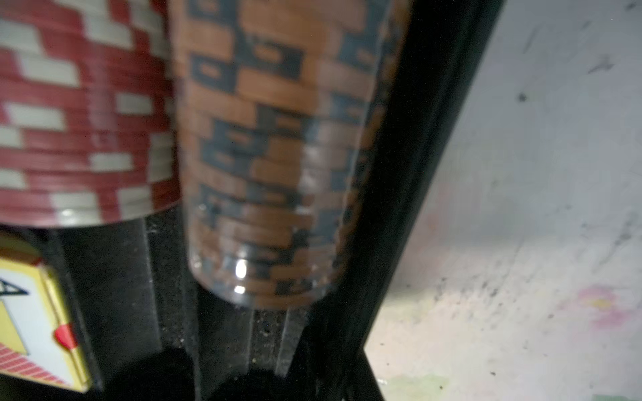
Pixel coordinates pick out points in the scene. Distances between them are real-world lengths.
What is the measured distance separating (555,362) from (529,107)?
12.2 centimetres

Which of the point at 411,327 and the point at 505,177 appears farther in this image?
the point at 411,327

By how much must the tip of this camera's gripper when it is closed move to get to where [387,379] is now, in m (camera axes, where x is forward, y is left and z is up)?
(0.029, -0.036, -0.040)

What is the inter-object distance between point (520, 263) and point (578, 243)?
0.020m

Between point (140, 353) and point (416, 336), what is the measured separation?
0.140 m

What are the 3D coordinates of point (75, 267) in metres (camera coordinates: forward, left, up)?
(0.084, 0.092, -0.022)

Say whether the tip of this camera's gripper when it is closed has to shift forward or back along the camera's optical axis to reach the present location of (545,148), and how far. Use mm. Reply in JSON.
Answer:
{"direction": "back", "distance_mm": 22}

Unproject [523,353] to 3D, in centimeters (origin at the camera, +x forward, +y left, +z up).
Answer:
(11.1, -10.0, -6.9)

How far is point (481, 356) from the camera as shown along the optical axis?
0.371 ft

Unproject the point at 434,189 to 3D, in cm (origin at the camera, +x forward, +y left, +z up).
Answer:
(8.1, -4.1, 0.5)

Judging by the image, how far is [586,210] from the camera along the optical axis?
81mm

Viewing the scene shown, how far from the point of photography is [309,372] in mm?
70

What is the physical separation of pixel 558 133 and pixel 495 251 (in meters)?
0.043

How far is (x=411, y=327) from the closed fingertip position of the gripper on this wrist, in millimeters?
45

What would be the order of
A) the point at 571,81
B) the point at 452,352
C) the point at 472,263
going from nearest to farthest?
the point at 571,81 < the point at 472,263 < the point at 452,352

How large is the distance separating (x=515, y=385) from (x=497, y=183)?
114 mm

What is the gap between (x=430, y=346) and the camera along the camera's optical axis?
113 mm

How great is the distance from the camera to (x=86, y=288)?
0.297 ft

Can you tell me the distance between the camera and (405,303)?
0.103 meters

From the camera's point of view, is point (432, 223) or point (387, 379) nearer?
point (432, 223)

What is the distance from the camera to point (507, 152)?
75 millimetres

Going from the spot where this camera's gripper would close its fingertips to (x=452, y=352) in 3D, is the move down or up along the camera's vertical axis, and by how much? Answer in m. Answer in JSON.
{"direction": "down", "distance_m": 0.019}

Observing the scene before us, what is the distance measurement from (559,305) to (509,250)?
0.039 meters

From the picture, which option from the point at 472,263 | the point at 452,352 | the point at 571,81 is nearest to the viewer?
the point at 571,81

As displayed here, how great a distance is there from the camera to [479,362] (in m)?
0.115

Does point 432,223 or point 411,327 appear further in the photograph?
point 411,327

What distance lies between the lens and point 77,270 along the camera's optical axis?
0.278ft
